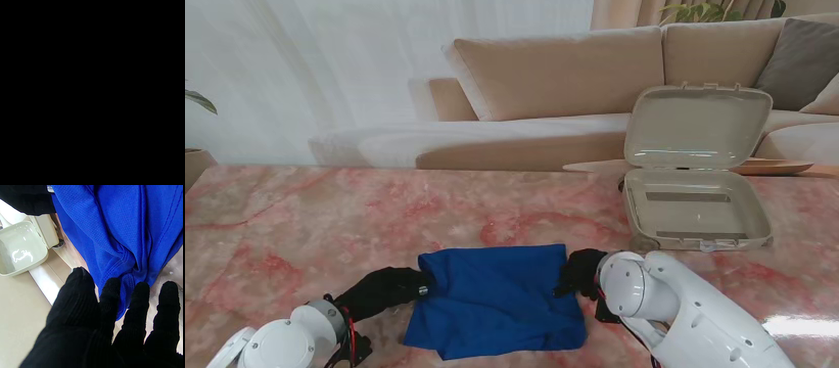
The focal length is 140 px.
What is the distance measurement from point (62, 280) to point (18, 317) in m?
0.191

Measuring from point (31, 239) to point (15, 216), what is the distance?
0.169m

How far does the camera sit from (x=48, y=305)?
0.533 metres

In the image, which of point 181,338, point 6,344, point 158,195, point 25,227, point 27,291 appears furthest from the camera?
point 25,227

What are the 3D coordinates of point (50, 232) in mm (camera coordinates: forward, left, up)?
(536, 144, 158)

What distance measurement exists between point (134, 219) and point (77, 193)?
0.187 feet

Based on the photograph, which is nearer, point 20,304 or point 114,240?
point 114,240

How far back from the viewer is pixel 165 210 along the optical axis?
9.7 centimetres

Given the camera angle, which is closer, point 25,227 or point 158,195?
point 158,195

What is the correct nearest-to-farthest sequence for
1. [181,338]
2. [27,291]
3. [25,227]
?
[181,338] → [27,291] → [25,227]

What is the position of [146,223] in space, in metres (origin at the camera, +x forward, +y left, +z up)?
(0.114, -0.047, 0.045)

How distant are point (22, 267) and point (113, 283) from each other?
555 millimetres

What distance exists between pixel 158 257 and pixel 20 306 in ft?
1.707

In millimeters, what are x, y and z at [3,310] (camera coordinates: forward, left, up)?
(515, 289, -114)

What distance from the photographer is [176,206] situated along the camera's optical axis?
0.088 meters

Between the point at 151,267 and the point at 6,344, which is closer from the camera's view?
the point at 151,267

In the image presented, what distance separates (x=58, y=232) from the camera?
545mm

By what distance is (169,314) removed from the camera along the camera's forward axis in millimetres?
106

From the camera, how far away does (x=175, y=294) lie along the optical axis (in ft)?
0.372

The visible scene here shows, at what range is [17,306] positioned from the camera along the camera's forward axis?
525mm

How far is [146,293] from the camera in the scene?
130mm

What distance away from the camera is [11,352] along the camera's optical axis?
447 millimetres

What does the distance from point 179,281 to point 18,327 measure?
50.5 cm
